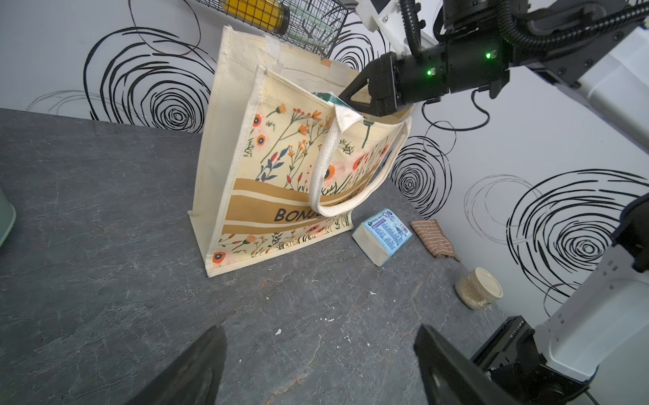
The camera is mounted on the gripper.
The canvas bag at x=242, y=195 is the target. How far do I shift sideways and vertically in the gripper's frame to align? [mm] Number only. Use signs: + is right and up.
(-103, -35)
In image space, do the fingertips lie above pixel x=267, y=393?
yes
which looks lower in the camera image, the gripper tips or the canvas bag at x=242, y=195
the gripper tips
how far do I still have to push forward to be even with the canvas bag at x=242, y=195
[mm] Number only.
206
